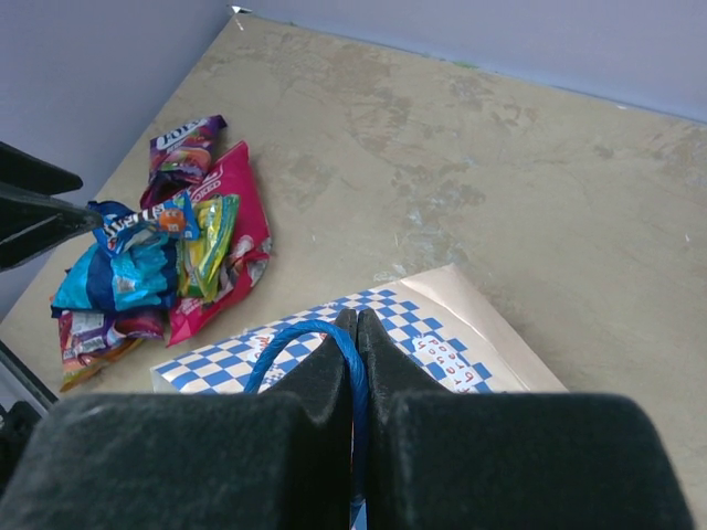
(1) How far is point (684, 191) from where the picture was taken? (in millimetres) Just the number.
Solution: 475
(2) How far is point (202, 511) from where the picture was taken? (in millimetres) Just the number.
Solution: 29
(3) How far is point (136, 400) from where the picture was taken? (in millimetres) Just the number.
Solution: 34
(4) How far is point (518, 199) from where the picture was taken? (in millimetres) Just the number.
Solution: 527
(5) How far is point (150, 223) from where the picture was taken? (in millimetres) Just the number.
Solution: 515
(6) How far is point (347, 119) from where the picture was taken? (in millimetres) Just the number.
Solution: 647
